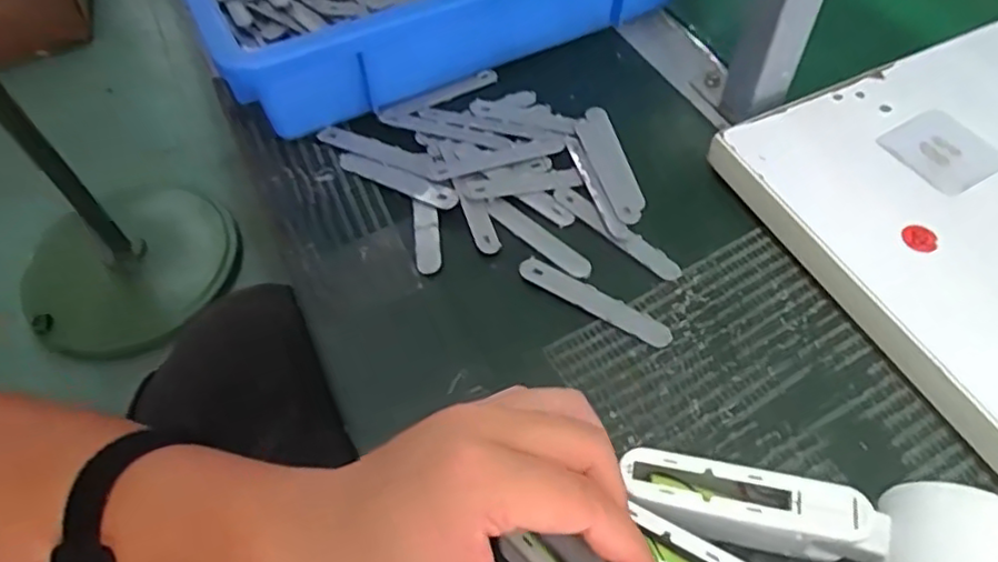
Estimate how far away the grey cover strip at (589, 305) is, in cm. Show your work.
Edge pixels: (520, 263), (671, 341)
Actual span ≈ 9.9 cm
Span in pixels = √((671 - 520)² + (341 - 263)²) = 170 px
Focal length ≈ 670 px
Depth = focal length × actual span / span in pixels = 670 × 9.9 / 170 = 39.0 cm
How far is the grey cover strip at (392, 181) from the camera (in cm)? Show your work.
Edge pixels: (339, 159), (458, 202)
Actual span ≈ 8.4 cm
Span in pixels = √((458 - 339)² + (202 - 159)²) = 127 px
Depth = focal length × actual span / span in pixels = 670 × 8.4 / 127 = 44.3 cm
